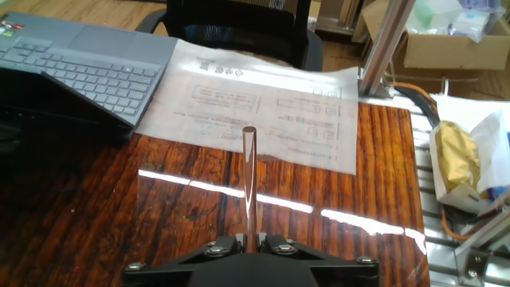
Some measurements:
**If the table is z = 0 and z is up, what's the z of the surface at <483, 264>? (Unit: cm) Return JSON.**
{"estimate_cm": 2.8}

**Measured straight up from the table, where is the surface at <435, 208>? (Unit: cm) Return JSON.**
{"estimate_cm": 0.0}

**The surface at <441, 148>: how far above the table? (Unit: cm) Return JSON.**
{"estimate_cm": 4.9}

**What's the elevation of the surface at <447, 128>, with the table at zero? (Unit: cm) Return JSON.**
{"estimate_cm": 5.4}

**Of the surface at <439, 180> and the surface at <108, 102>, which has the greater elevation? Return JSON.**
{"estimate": "surface at <439, 180>"}

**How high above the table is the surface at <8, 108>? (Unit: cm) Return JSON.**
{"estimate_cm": 1.7}

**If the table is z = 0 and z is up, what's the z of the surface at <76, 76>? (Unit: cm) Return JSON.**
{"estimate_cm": 1.5}

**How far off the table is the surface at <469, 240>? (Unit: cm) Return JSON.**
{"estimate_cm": 4.0}

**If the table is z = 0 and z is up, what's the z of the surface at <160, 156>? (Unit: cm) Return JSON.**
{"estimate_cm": 0.0}

